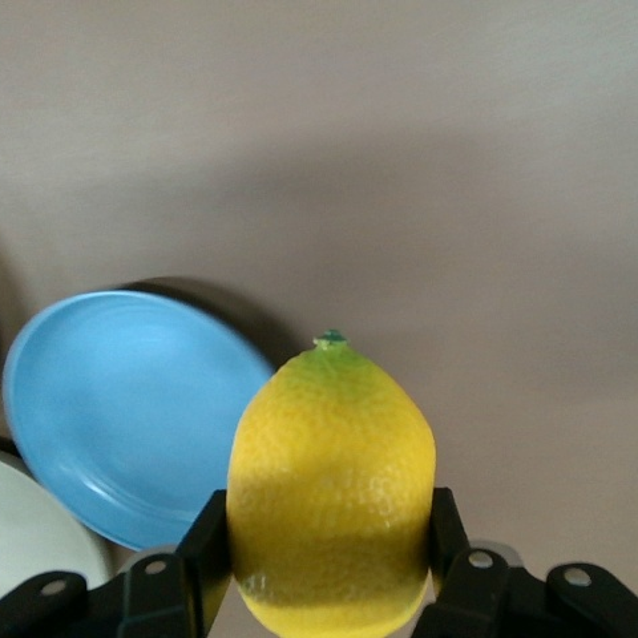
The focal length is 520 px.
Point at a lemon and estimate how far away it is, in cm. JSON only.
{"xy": [331, 477], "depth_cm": 12.6}
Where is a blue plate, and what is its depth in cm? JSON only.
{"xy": [128, 384], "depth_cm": 33.8}
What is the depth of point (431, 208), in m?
0.270
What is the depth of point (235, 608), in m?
0.405
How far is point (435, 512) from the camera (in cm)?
13.9
